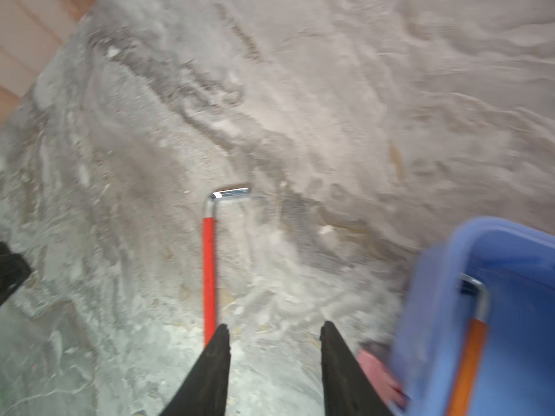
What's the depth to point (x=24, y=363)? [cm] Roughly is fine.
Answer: 25
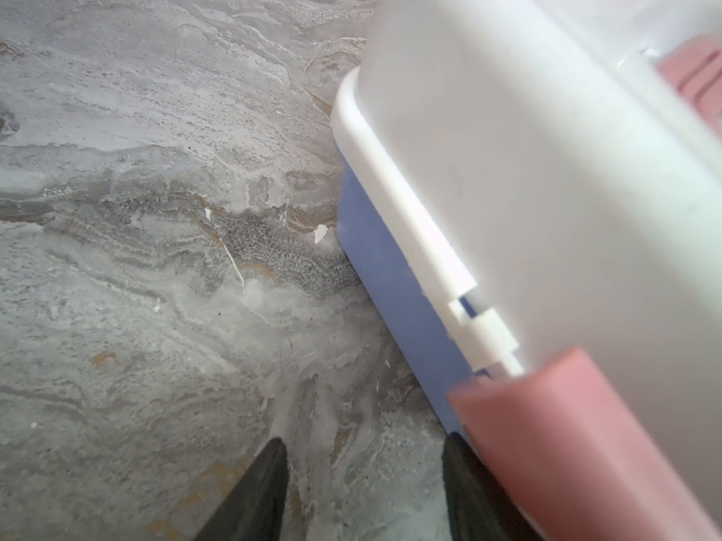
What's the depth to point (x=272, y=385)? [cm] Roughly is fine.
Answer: 14
